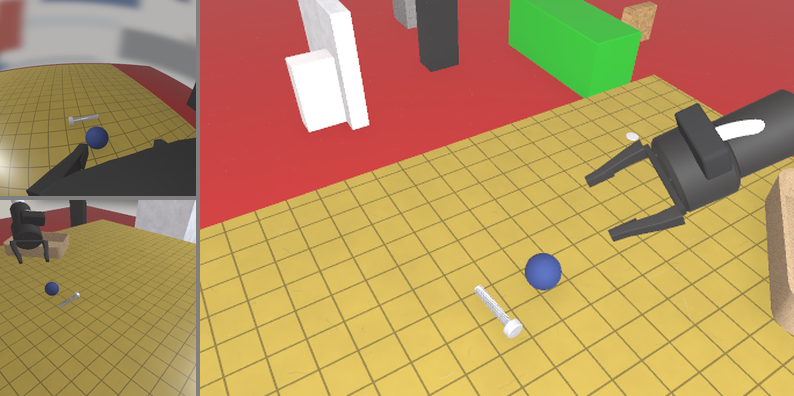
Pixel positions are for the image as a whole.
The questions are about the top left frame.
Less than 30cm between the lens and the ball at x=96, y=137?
Yes
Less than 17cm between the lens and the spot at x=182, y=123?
No
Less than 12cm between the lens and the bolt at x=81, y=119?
No
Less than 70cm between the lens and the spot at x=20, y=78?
Yes
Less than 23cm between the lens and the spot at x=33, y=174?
Yes
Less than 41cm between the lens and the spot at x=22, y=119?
Yes
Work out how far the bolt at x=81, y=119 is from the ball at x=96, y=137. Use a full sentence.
The distance from the bolt at x=81, y=119 to the ball at x=96, y=137 is 7.7cm.
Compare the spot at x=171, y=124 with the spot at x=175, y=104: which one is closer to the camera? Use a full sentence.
Of the spot at x=175, y=104 and the spot at x=171, y=124, the one nearer the lens is the spot at x=171, y=124.
